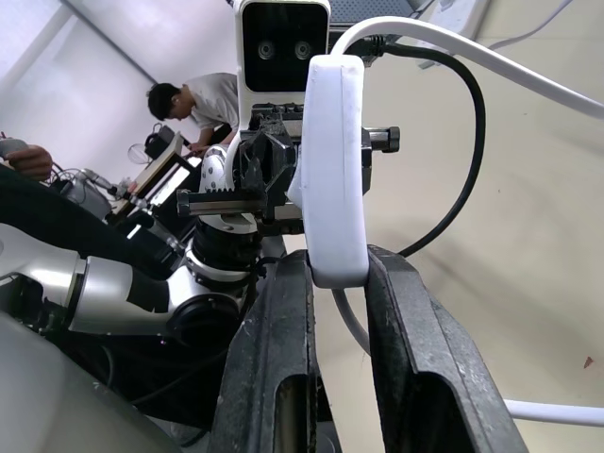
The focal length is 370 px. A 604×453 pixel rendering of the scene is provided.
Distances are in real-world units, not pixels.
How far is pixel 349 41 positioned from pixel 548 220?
0.23m

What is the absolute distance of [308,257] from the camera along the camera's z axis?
0.290ft

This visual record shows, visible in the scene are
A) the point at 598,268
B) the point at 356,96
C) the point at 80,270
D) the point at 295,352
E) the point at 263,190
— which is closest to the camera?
the point at 295,352

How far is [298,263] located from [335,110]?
0.117 ft

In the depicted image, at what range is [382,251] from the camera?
8.9 centimetres

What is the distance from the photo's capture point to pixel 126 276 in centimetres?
33.3

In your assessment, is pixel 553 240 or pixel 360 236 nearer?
pixel 360 236

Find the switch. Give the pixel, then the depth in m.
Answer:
(331, 169), 0.083 m

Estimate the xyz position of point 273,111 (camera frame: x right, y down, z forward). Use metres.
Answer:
(-0.011, -0.054, 0.176)

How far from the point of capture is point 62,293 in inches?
11.58

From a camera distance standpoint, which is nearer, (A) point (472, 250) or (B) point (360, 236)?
(B) point (360, 236)

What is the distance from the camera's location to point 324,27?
0.18 m

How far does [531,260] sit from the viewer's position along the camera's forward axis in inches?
10.03

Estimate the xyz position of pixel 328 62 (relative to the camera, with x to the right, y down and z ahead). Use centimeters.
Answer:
(0.7, -3.8, 8.6)

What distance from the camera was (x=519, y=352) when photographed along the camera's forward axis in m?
0.23

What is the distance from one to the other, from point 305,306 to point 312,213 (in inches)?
0.91

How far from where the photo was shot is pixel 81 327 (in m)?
0.31

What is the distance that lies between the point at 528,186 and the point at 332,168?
26.8cm
